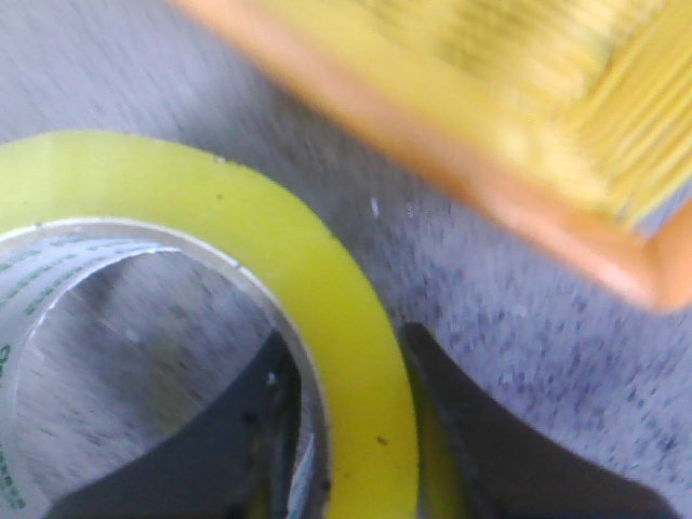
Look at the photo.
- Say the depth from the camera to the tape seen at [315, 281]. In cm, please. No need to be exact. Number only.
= 9
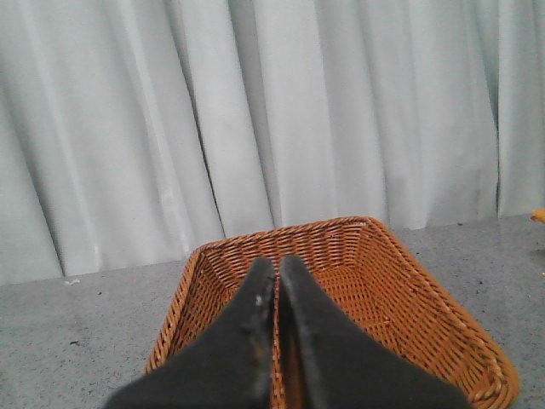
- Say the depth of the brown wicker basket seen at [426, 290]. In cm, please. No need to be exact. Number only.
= 36
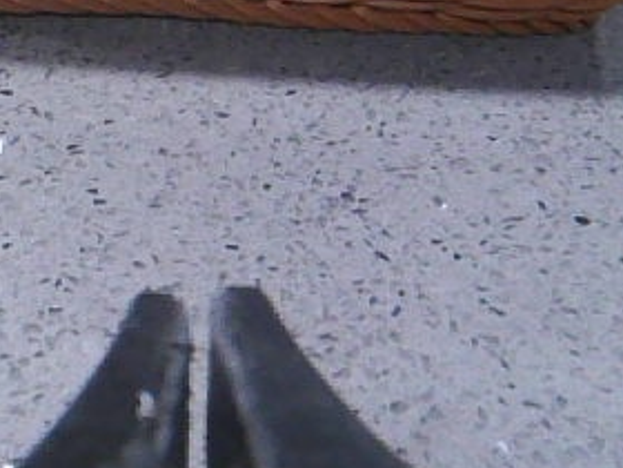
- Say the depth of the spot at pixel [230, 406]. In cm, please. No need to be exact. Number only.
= 10
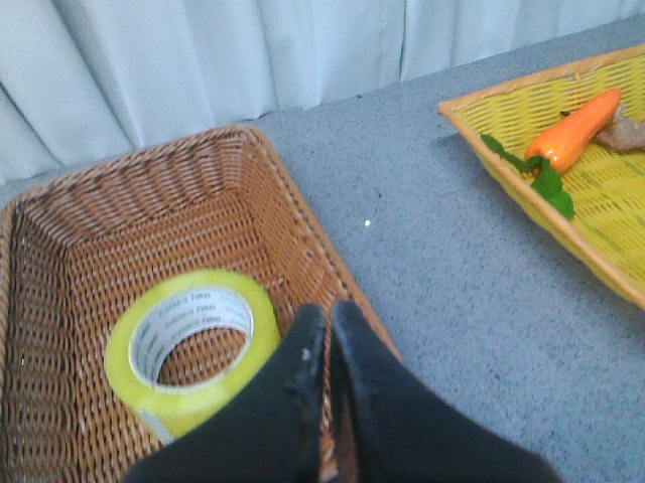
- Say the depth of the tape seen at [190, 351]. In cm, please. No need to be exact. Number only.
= 38
